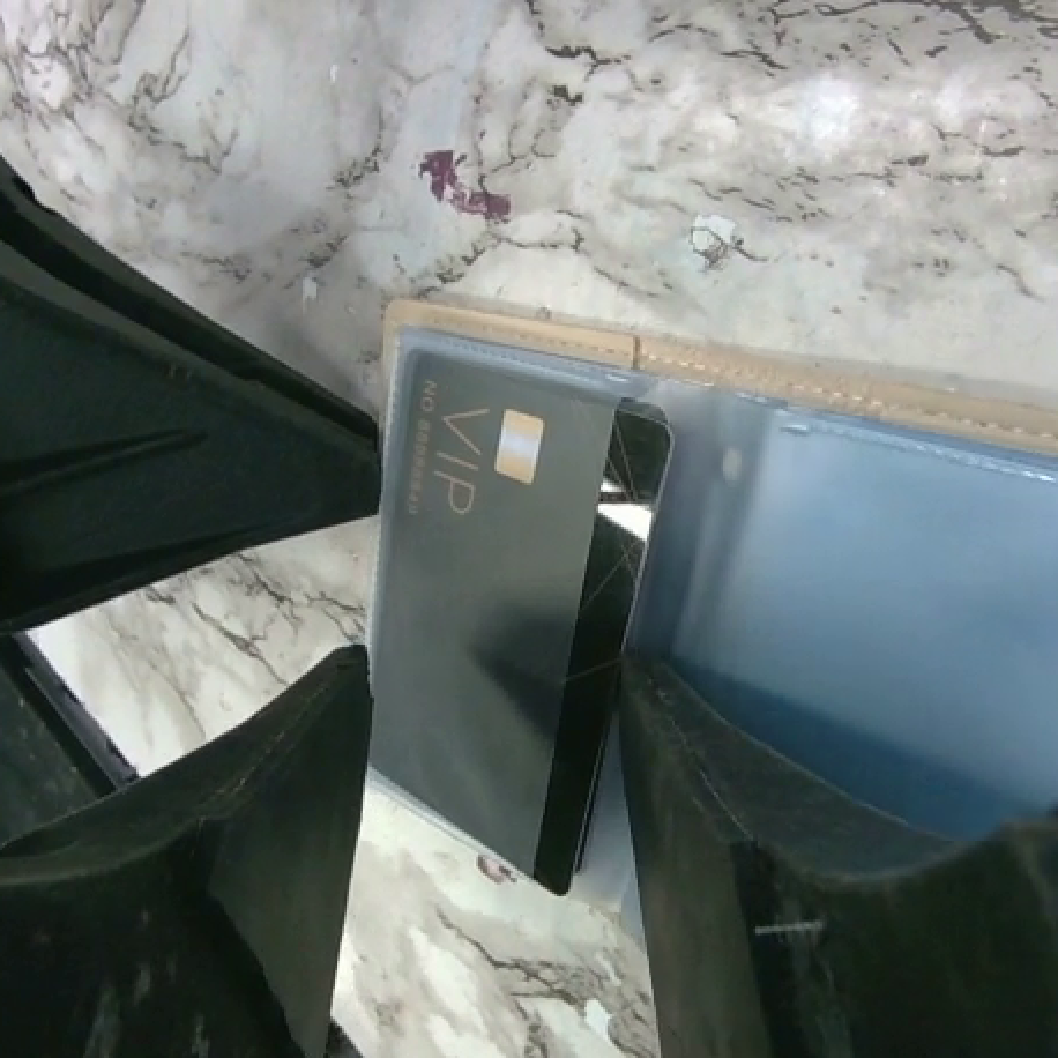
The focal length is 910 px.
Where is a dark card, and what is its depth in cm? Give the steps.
Position in the image: (497, 604)
Opposite edges: (445, 819), (545, 356)
Span in the image = sqrt((545 - 445)^2 + (819 - 356)^2) = 474 px
Physical span ≈ 9.2 cm
Depth = focal length * physical span / span in the image = 910 * 9.2 / 474 = 17.7 cm
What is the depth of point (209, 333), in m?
0.170
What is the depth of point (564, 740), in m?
0.158
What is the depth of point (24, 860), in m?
0.068
